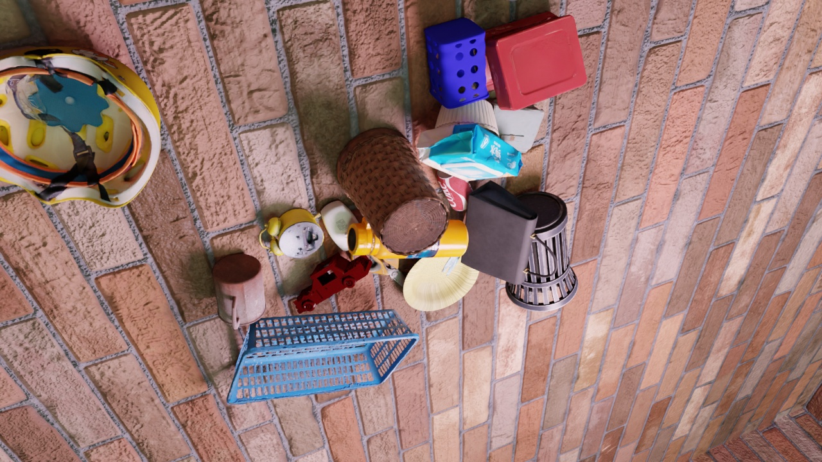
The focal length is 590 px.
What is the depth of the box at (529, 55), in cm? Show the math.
Edge pixels: (489, 72), (580, 48)
True span across the line of sight ≈ 16.0 cm
Apparent span = √((580 - 489)² + (72 - 48)²) = 94 px
Depth = focal length × true span / apparent span = 590 × 16.0 / 94 = 100.4 cm
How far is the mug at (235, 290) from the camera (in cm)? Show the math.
Edge pixels: (233, 253), (244, 326)
True span across the line of sight ≈ 13.4 cm
Apparent span = √((244 - 233)² + (326 - 253)²) = 74 px
Depth = focal length × true span / apparent span = 590 × 13.4 / 74 = 106.8 cm
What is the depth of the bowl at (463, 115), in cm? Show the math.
Edge pixels: (435, 123), (498, 130)
True span across the line of sight ≈ 11.2 cm
Apparent span = √((498 - 435)² + (130 - 123)²) = 63 px
Depth = focal length × true span / apparent span = 590 × 11.2 / 63 = 104.9 cm
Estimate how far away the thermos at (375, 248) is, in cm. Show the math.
Edge pixels: (347, 238), (468, 240)
True span across the line of sight ≈ 23.5 cm
Apparent span = √((468 - 347)² + (240 - 238)²) = 121 px
Depth = focal length × true span / apparent span = 590 × 23.5 / 121 = 114.6 cm
